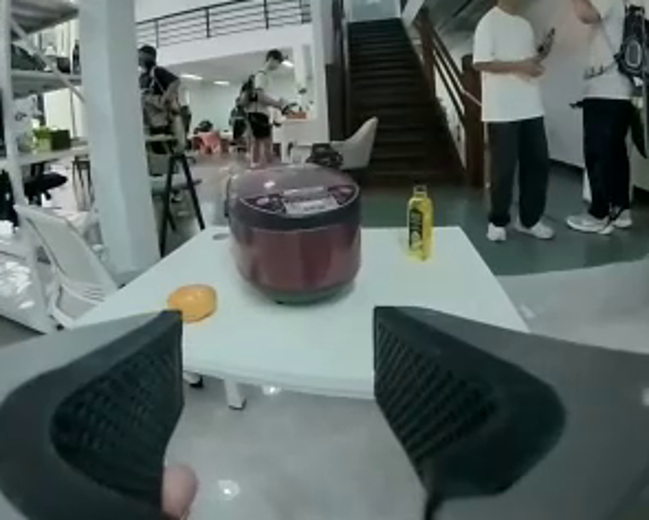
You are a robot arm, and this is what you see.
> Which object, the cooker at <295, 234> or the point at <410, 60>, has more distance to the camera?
The farther one is the point at <410, 60>.
